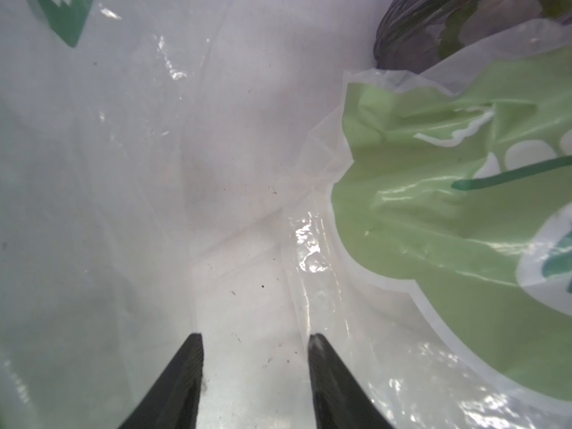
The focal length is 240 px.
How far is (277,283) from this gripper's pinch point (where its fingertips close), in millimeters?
72

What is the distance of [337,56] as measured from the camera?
7.81 inches

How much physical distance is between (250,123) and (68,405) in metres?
0.186

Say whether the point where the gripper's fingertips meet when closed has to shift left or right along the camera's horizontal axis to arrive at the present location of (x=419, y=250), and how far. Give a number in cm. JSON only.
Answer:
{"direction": "right", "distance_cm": 6.5}

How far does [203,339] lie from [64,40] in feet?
0.605

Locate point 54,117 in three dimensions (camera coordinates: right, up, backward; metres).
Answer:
(-0.129, 0.051, -0.119)

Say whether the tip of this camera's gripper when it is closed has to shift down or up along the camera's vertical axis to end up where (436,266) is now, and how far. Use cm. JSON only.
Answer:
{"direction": "up", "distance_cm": 3.0}

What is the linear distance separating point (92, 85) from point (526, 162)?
0.209 meters

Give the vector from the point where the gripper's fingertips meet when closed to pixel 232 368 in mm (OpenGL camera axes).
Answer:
(-24, -43, -58)

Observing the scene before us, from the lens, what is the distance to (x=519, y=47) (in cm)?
10.2

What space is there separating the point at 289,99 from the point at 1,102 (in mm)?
168

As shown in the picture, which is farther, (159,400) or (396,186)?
(396,186)

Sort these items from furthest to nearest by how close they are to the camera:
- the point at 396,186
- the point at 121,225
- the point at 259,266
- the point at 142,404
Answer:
the point at 259,266
the point at 121,225
the point at 396,186
the point at 142,404

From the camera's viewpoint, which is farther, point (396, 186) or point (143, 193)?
point (143, 193)

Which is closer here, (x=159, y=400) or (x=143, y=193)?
(x=159, y=400)

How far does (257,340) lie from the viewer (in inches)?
6.32

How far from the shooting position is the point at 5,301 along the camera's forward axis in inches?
4.21

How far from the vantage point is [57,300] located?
11.6cm

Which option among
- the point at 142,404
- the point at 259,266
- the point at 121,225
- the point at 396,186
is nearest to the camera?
the point at 142,404

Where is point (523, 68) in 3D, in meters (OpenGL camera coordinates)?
(0.086, 0.050, -0.098)

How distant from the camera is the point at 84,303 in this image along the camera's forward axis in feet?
0.398

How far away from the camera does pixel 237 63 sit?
6.48 inches

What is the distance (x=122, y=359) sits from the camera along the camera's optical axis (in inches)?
5.02

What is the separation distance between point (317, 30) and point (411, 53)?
72 millimetres

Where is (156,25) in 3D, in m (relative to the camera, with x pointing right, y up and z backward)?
(-0.083, 0.113, -0.144)

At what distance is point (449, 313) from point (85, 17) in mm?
237

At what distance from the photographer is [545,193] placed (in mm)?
97
